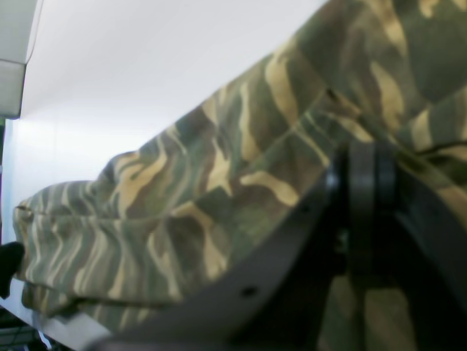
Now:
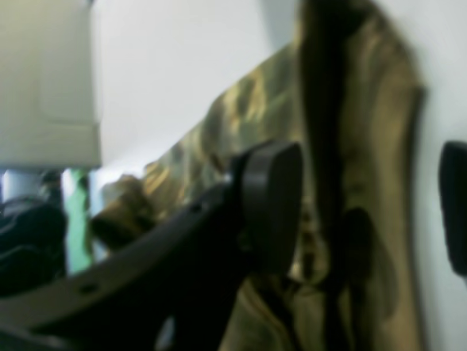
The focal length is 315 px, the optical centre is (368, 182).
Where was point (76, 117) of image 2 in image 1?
[6, 53]
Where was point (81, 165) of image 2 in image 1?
[3, 112]
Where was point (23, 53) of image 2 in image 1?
out of view
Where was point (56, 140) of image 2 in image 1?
out of view
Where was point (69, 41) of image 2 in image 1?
out of view
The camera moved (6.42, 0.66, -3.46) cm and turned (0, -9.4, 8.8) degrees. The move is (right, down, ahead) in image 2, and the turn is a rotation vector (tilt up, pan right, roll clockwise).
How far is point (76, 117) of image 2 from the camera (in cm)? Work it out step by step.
Match in image 1: (6, 53)
Lens distortion: too large to triangulate
Depth by eye ≈ 67.4 cm
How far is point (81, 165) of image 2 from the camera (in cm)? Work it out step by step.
Match in image 1: (3, 112)
Lens distortion: too large to triangulate
Depth by eye ≈ 67.7 cm
